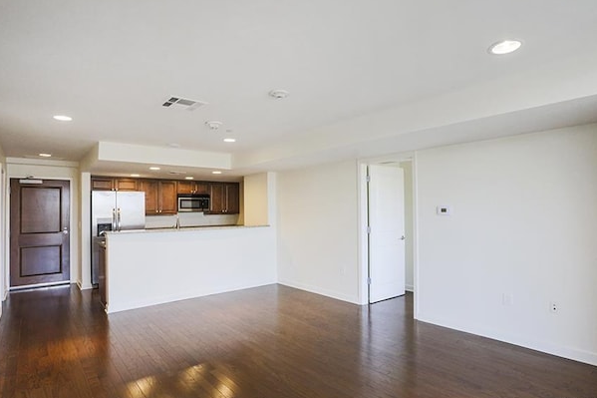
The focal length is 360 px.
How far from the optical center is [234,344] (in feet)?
12.0

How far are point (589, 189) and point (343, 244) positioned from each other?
3.07 meters

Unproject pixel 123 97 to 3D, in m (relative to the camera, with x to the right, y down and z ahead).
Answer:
(-1.49, -0.86, 3.13)

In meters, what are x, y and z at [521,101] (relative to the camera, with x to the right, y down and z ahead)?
(1.65, -0.72, 2.66)

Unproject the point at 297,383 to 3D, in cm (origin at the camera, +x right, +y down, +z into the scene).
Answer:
(-1, 144, 283)

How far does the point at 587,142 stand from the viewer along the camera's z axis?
3100mm

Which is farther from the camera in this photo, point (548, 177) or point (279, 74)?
point (548, 177)

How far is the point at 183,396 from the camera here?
8.72ft

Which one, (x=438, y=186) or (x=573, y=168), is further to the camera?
(x=438, y=186)

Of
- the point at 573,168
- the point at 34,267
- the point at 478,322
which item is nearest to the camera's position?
the point at 573,168

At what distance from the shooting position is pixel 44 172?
679cm

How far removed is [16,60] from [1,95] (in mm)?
900

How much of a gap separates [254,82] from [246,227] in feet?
12.8

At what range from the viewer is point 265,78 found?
2743mm

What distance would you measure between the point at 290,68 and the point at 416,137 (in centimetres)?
164

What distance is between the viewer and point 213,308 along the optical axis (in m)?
5.03

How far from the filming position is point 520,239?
138 inches

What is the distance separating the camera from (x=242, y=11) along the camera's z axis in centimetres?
183

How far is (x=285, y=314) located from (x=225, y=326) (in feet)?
2.66

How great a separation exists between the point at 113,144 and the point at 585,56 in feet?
16.9

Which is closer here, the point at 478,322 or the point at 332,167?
the point at 478,322

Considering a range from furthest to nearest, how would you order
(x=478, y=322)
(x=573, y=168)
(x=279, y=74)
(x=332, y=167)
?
1. (x=332, y=167)
2. (x=478, y=322)
3. (x=573, y=168)
4. (x=279, y=74)

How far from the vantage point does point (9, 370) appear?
3152mm
